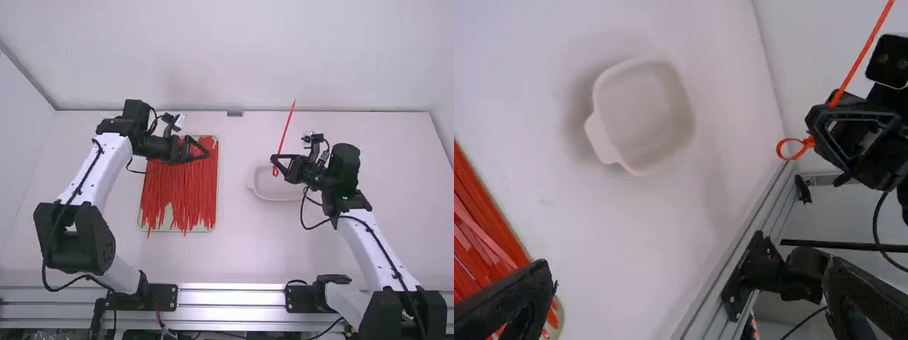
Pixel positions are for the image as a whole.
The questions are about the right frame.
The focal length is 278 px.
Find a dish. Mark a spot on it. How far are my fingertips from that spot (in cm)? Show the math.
Where the fingertips would meet: pixel (688, 273), depth ≈ 9.5 cm
Dish: pixel (639, 117), depth ≈ 42.0 cm
Forward = object depth - fingertip depth = 42.0 - 9.5 = 32.5 cm
Right of the fingertips ≈ -7.2 cm
Down from the fingertips ≈ -11.9 cm
Straight-line distance = √(forward² + right² + down²) = √(32.5² + (-7.2)² + (-11.9)²) = 35.4 cm
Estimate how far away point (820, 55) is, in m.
0.808
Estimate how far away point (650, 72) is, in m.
0.426
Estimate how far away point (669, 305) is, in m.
0.434
